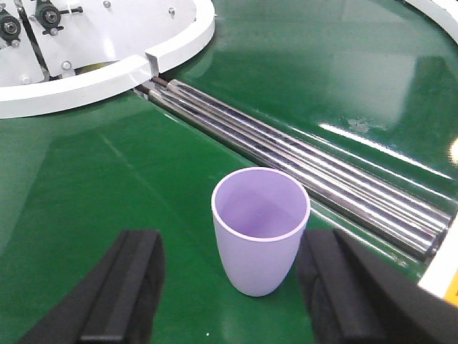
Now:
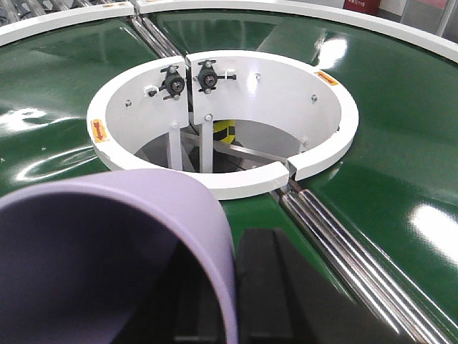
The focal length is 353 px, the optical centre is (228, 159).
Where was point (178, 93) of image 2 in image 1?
[16, 37]
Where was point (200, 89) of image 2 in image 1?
[43, 32]
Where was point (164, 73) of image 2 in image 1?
out of view
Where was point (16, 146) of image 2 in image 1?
out of view
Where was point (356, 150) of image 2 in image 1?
[219, 39]
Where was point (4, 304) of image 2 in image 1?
out of view
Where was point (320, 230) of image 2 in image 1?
[194, 108]
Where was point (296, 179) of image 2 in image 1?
[160, 72]
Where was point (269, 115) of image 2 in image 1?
[134, 47]
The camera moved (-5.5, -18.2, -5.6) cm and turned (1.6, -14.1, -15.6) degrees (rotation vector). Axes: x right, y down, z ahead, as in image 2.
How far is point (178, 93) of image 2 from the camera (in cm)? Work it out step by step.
Match in image 1: (16, 37)
Lens distortion: small
With the camera's turn undone = (16, 37) rotated by (-1.6, 14.1, 15.6) degrees = (155, 23)
Disparity in y = 23 - 93 = -70 px
Pixels from centre = 23 - 159 = -136 px
Depth = (focal length × move down - pixels from centre × move ahead) / disparity = (353 × (-18.2) - (-136) × (-5.6)) / (-70) = (-6424.6 - 761.6) / (-70) = -7186.2 / (-70) = 102.7 cm
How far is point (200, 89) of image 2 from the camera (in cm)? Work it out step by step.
Match in image 1: (43, 32)
Lens distortion: small
With the camera's turn undone = (43, 32) rotated by (-1.6, 14.1, 15.6) degrees = (178, 22)
Disparity in y = 22 - 89 = -67 px
Pixels from centre = 22 - 159 = -137 px
Depth = (focal length × move down - pixels from centre × move ahead) / disparity = (353 × (-18.2) - (-137) × (-5.6)) / (-67) = (-6424.6 - 767.2) / (-67) = -7191.8 / (-67) = 107.3 cm
